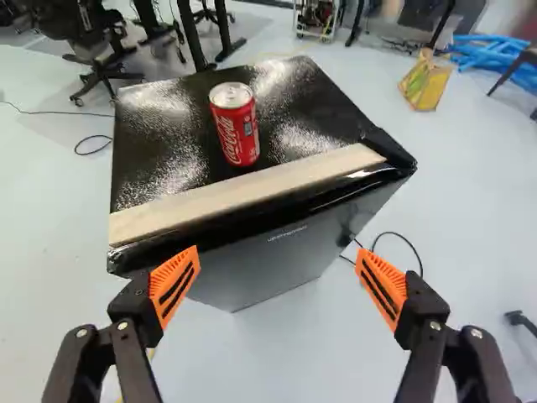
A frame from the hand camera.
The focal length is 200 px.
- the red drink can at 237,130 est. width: 0.055 m
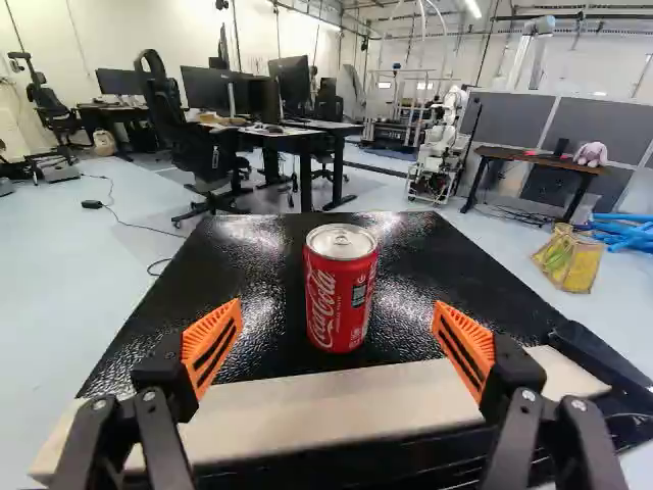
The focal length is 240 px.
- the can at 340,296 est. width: 0.056 m
